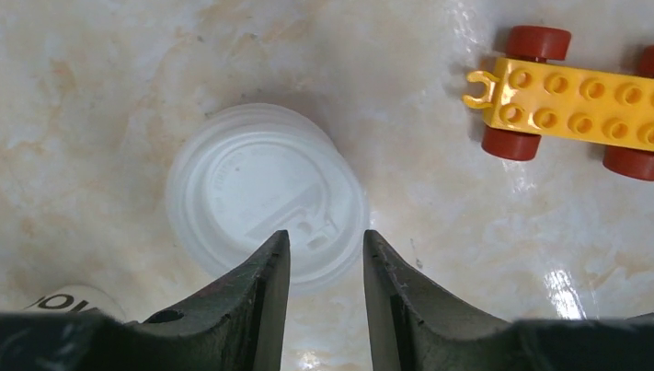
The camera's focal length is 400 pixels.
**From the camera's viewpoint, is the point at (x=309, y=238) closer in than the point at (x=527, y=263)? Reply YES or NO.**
YES

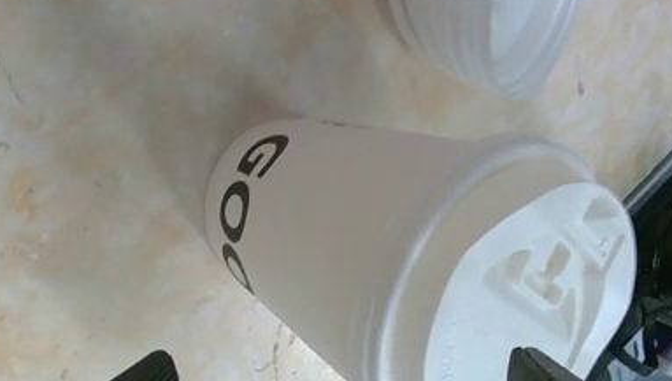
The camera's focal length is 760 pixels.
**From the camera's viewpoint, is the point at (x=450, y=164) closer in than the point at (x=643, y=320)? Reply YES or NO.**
YES

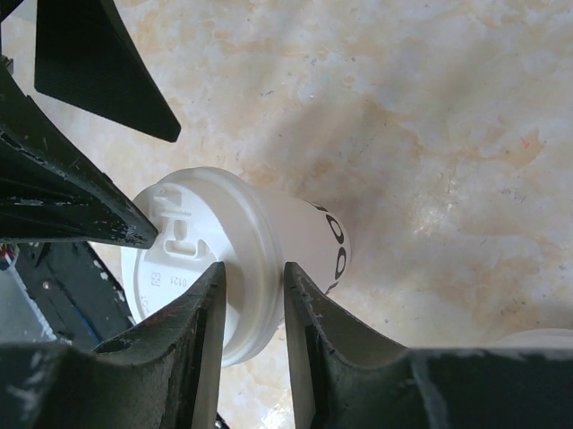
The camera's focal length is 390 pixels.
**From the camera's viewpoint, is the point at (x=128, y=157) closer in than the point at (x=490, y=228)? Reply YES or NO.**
NO

